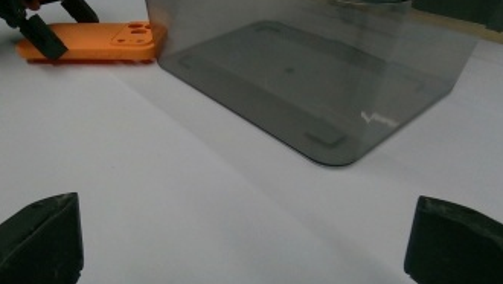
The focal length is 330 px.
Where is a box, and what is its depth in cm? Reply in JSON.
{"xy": [328, 67], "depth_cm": 17.6}
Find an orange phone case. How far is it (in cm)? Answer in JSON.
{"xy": [99, 43], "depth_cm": 33.7}
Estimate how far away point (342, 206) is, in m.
0.19
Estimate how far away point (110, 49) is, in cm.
32.8
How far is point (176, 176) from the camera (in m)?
0.22
